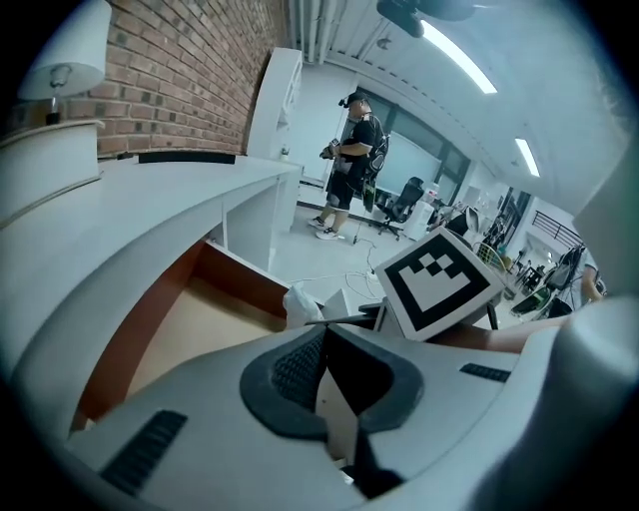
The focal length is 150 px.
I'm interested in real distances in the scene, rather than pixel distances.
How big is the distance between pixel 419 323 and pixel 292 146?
108.33 inches

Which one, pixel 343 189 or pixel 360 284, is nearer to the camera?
pixel 360 284

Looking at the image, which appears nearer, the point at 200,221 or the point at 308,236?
the point at 200,221

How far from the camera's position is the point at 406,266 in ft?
0.325

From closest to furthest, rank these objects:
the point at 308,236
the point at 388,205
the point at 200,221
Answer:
1. the point at 200,221
2. the point at 308,236
3. the point at 388,205

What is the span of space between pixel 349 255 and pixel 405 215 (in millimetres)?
1610

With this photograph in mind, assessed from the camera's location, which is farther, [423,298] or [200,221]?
[200,221]

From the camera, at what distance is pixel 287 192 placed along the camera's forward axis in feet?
4.674

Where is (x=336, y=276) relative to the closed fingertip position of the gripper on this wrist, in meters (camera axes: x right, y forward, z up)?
(0.117, 1.127, -0.153)

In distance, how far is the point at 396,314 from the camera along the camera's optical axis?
0.278ft

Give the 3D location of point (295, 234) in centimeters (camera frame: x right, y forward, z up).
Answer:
(-30.1, 166.6, 20.4)

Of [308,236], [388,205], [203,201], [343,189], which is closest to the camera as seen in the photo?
[203,201]

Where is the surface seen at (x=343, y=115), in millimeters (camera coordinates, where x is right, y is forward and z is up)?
(363, 1966, 2263)

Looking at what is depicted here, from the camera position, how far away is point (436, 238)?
9.7 cm

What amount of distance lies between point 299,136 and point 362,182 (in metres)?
1.520

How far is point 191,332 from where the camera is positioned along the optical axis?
0.603 feet

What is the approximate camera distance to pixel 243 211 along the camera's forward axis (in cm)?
68.9

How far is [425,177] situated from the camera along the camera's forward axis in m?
2.917

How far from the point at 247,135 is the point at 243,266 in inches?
62.62

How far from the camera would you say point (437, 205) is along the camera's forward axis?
126.09 inches

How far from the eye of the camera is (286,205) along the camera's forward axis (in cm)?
148.6

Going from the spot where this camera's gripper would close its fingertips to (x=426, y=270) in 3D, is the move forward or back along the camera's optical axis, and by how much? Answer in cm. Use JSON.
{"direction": "back", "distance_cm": 2.2}

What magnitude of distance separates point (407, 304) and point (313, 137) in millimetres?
2778

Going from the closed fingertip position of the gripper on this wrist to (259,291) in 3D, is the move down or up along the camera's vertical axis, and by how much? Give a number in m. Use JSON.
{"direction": "down", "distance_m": 0.029}

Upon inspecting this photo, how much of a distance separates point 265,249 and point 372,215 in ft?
8.732

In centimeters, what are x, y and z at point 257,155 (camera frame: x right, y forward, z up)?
(-61.3, 121.9, 92.0)

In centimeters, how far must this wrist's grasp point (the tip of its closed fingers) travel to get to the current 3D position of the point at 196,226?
18.5
